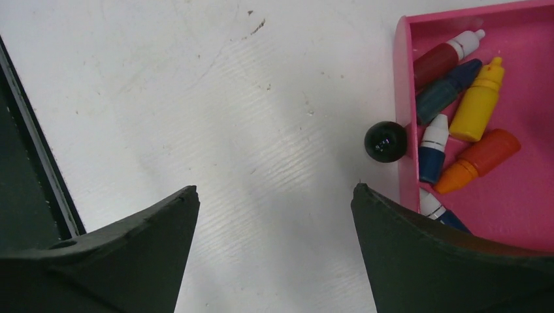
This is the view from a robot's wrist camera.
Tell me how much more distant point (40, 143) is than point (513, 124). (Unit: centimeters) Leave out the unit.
7.3
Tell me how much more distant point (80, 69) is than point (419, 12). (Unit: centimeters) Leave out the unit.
4.4
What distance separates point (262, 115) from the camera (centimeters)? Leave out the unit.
24.4
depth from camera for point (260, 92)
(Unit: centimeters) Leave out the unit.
24.5
